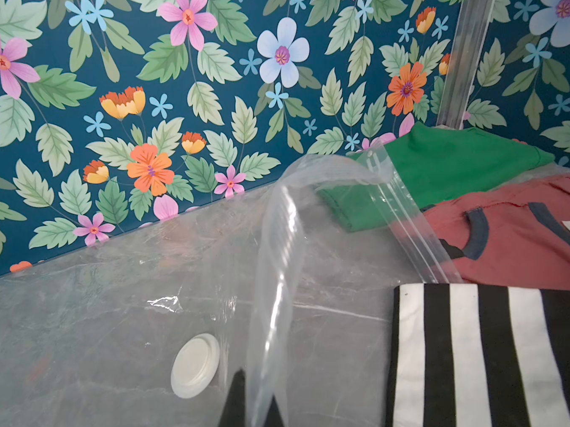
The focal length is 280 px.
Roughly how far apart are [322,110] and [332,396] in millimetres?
412

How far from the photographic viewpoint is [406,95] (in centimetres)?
55.8

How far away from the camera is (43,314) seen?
12.48 inches

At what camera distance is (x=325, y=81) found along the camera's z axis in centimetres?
48.3

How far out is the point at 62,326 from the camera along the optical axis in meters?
0.303

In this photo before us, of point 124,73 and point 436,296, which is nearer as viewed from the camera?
point 436,296

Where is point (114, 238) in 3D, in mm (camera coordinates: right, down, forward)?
(-281, 39, 435)

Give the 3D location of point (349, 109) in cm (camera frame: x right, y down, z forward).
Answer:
(11.0, -17.3, 52.4)

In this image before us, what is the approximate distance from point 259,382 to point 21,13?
45.4cm

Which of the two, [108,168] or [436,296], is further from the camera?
[108,168]

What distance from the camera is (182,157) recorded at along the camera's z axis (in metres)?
0.447

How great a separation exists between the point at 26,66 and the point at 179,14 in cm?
20.0

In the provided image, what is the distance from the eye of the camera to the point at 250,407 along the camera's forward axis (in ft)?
0.245

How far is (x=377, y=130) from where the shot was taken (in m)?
0.569

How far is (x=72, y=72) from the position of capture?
344 millimetres

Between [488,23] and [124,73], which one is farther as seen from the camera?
[488,23]

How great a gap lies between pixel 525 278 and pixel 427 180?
0.592 feet

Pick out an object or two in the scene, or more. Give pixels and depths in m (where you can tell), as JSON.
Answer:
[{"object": "zip-seal strip", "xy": [411, 215]}, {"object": "vacuum bag", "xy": [61, 320], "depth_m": 0.310}]
